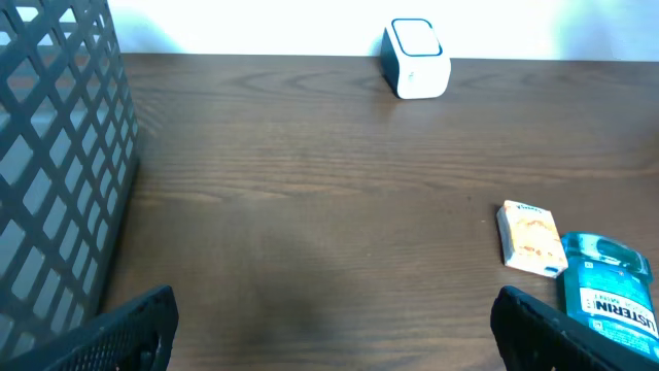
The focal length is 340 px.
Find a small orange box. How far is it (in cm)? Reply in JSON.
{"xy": [531, 239], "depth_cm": 33.4}
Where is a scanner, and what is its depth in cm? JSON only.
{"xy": [416, 59], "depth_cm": 49.4}
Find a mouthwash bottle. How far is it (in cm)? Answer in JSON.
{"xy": [610, 294], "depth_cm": 28.8}
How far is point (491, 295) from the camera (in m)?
0.318
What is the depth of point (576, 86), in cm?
63.1
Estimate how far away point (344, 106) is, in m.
0.506
